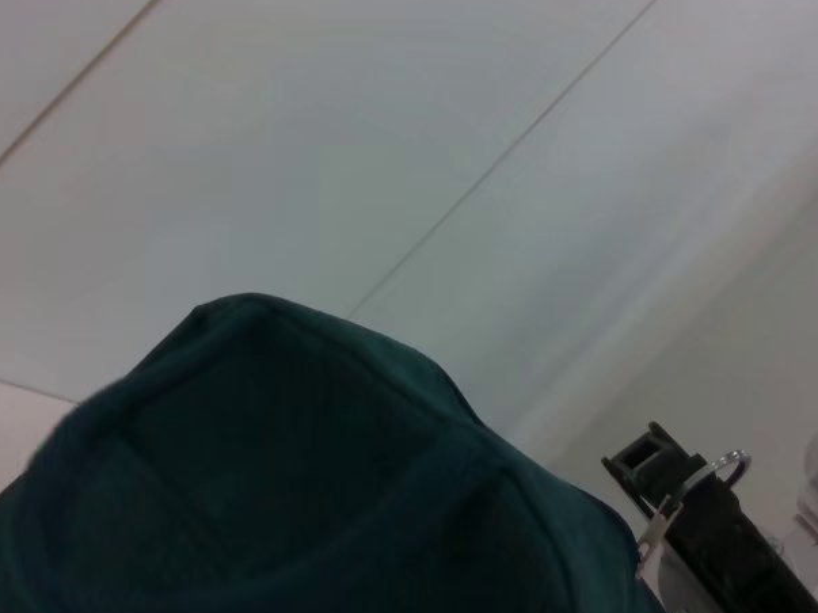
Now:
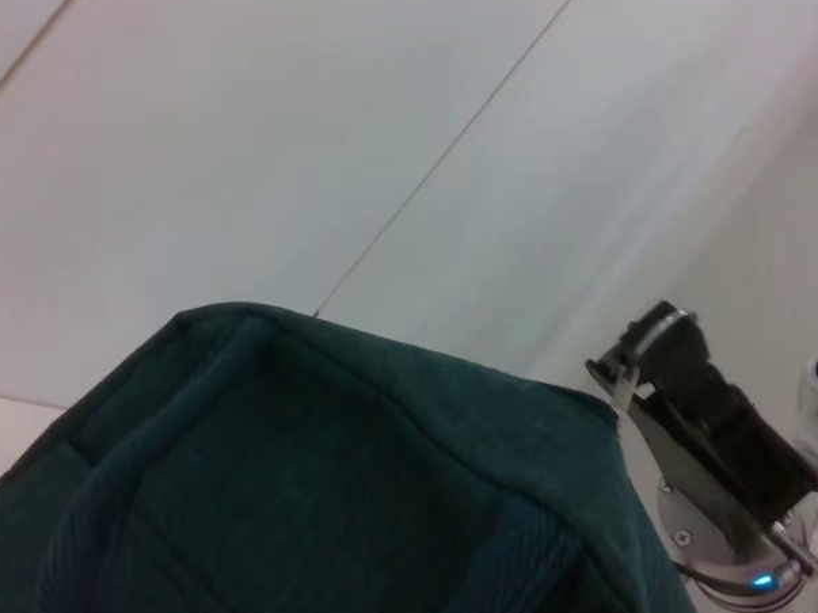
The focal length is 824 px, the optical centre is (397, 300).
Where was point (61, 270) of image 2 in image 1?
[96, 274]
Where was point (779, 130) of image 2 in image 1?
[799, 191]
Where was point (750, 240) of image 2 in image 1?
[763, 297]
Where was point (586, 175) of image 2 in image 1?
[605, 221]
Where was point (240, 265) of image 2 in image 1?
[264, 282]
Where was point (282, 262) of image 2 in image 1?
[304, 282]
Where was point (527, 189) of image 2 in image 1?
[545, 229]
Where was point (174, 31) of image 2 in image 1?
[225, 59]
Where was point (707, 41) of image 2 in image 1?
[733, 100]
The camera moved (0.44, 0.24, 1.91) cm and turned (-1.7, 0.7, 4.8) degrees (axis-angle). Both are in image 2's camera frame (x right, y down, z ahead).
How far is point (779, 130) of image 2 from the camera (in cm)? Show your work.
Match in image 1: (799, 191)
Lens distortion: small
With the camera's turn undone = (799, 191) rotated by (1.7, -0.7, -4.8) degrees = (777, 134)
Parallax in y = 134 − 130 = 4 px, too small to triangulate
Estimated depth ≈ 160.0 cm
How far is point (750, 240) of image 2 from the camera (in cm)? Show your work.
Match in image 1: (763, 297)
Lens distortion: small
With the camera's turn undone = (763, 297) rotated by (1.7, -0.7, -4.8) degrees = (749, 243)
Parallax in y = 243 − 240 = 3 px, too small to triangulate
Estimated depth ≈ 174.0 cm
